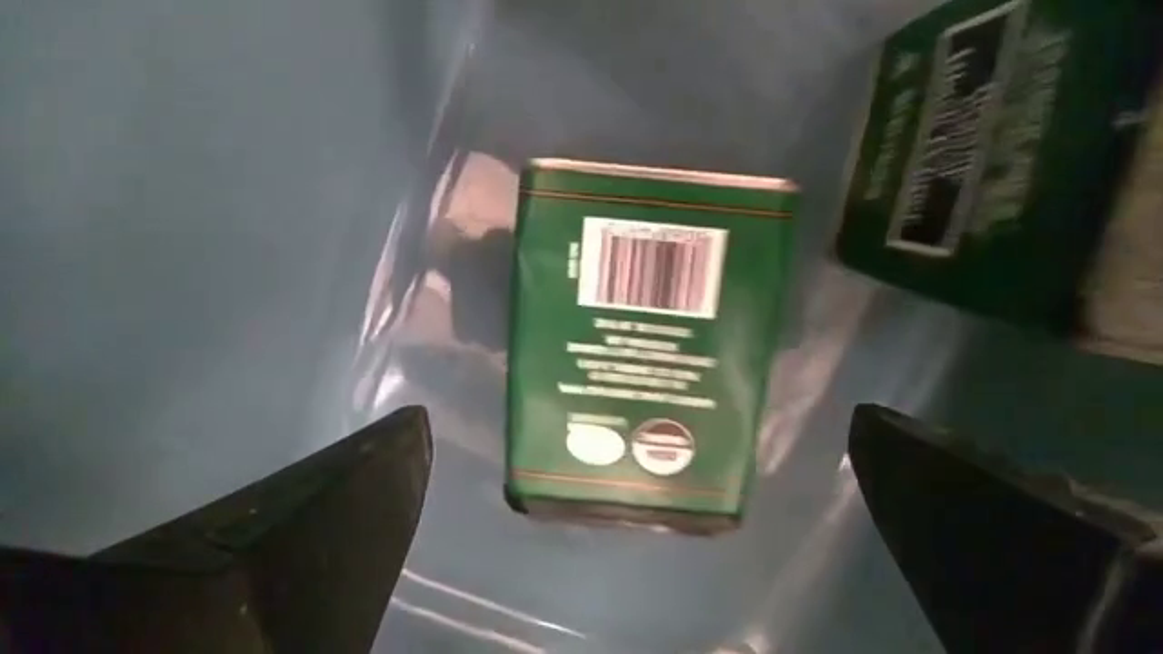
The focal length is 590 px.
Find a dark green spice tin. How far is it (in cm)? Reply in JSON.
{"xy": [651, 244], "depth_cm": 12.5}
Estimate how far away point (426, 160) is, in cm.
15.1
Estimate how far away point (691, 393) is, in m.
0.134
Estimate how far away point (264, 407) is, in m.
0.175
